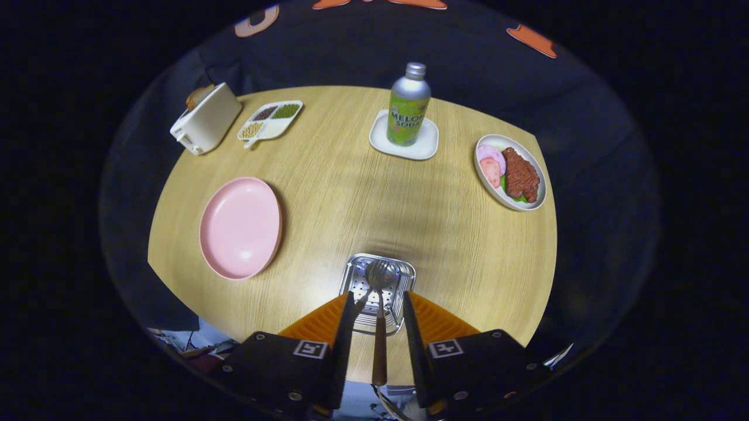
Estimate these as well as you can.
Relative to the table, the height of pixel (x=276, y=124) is 1.8 centimetres.
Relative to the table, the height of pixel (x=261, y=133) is 1.7 centimetres.
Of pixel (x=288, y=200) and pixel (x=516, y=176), pixel (x=288, y=200) is lower.
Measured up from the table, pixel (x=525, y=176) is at 3.9 centimetres.
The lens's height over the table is 29.7 centimetres.
